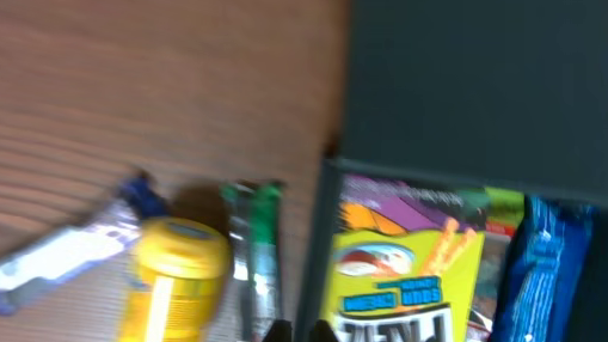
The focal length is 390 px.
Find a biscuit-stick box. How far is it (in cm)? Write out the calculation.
Position in the image: (407, 239)
Endpoints: (327, 282), (469, 306)
Size in pixels = sqrt((469 - 327)**2 + (306 - 282)**2) = 144 px
Physical size ~ 7.8 cm
Distance from the camera = focal length * physical size / size in pixels = 390 * 7.8 / 144 = 21.1 cm
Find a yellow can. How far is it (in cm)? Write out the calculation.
Position in the image: (182, 248)
Endpoints: (129, 291), (215, 308)
Size in pixels = sqrt((215 - 129)**2 + (308 - 291)**2) = 88 px
Physical size ~ 5.3 cm
Distance from the camera = focal length * physical size / size in pixels = 390 * 5.3 / 88 = 23.5 cm
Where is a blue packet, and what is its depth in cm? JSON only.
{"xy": [546, 269], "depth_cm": 25.4}
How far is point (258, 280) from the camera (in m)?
0.27
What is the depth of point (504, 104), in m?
0.21
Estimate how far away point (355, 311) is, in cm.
20.9
